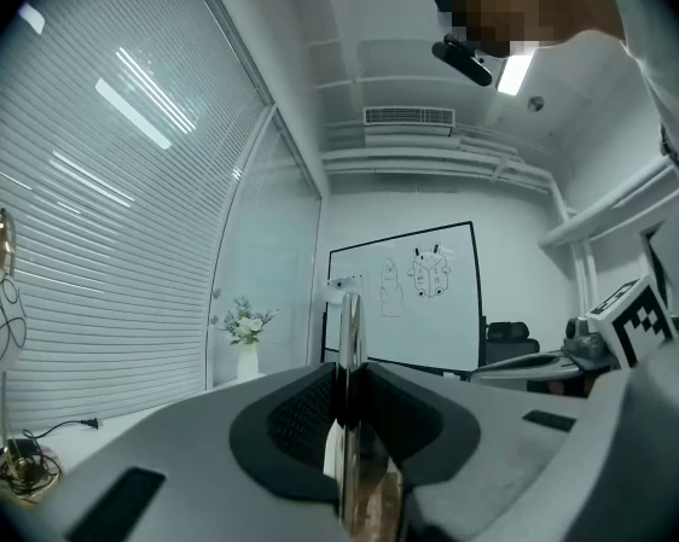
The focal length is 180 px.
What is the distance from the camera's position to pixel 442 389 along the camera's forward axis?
0.205 feet

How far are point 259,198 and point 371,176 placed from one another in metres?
1.684

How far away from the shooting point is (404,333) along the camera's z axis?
107.2cm

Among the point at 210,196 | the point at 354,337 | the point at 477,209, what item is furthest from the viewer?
the point at 477,209

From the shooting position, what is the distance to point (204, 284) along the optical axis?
0.615 meters

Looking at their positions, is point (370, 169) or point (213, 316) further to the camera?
point (370, 169)

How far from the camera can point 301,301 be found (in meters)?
1.466

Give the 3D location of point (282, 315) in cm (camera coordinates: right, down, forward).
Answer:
(-38.8, 30.0, 119.0)

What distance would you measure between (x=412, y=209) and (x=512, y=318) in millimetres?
1606

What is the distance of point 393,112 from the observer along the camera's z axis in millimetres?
1349

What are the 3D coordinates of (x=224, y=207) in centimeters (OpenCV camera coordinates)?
(-49.3, -27.3, 69.3)

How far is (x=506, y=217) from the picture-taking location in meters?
1.671

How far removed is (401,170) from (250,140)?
5.148 feet

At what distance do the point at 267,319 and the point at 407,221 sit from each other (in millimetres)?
1771

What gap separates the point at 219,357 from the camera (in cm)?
64.8

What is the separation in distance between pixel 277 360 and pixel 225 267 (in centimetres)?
71.4

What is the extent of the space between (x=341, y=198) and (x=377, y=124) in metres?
0.908

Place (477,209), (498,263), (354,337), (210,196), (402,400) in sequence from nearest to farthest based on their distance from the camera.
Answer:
(402,400)
(354,337)
(210,196)
(498,263)
(477,209)

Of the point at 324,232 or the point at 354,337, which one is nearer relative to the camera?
the point at 354,337

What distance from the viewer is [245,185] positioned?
0.817 m

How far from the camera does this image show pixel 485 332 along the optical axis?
0.773 m

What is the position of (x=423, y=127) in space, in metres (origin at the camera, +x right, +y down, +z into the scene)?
(0.789, -1.398, 1.396)

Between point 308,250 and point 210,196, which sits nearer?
point 210,196
